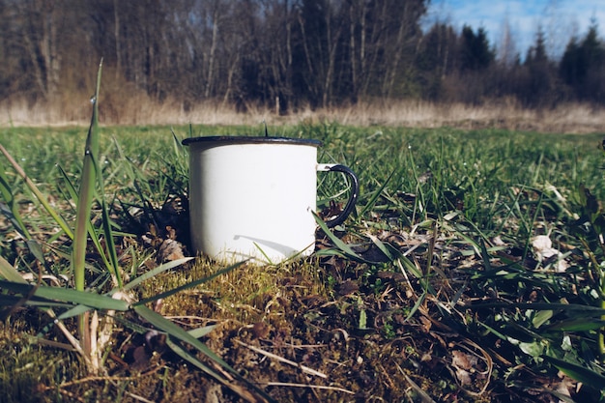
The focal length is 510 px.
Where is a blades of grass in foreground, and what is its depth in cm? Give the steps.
Pixel: (85, 192)
Edges: (77, 289), (100, 63)
Apparent span = √((100 − 77)² + (289 − 63)²) = 227 px
Physical span ≈ 11.4 cm
Depth = focal length × physical span / apparent span = 510 × 11.4 / 227 = 25.6 cm
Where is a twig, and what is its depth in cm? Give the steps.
Pixel: (305, 386)
Edges: (259, 383), (354, 392)
Apparent span = √((354 − 259)² + (392 − 383)²) = 95 px
Physical span ≈ 5.0 cm
Depth = focal length × physical span / apparent span = 510 × 5.0 / 95 = 26.8 cm
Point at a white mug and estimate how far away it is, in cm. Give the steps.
Pixel: (256, 196)
Edges: (188, 196), (357, 196)
Apparent span = 357 − 188 = 169 px
Physical span ≈ 10.6 cm
Depth = focal length × physical span / apparent span = 510 × 10.6 / 169 = 32.0 cm
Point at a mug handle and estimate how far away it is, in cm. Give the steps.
Pixel: (353, 191)
Edges: (339, 164), (343, 221)
Apparent span = √((343 − 339)² + (221 − 164)²) = 57 px
Physical span ≈ 4.0 cm
Depth = focal length × physical span / apparent span = 510 × 4.0 / 57 = 35.8 cm
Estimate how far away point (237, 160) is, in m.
0.310
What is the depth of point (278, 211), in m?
0.320
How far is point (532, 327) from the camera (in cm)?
29.7
